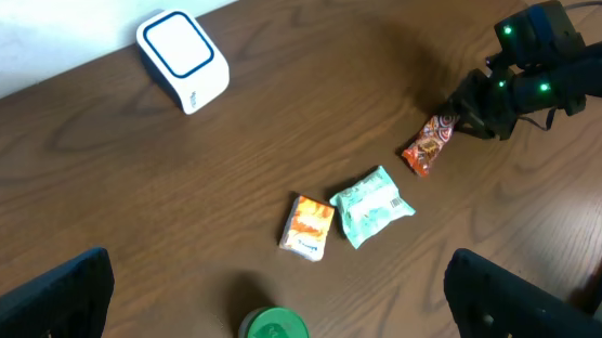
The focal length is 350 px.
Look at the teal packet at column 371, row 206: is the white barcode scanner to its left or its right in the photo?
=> left
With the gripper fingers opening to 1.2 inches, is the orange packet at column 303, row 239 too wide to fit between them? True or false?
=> true
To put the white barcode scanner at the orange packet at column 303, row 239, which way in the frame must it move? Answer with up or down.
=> down
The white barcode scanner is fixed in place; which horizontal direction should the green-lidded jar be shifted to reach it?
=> left
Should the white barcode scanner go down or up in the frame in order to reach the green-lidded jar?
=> down
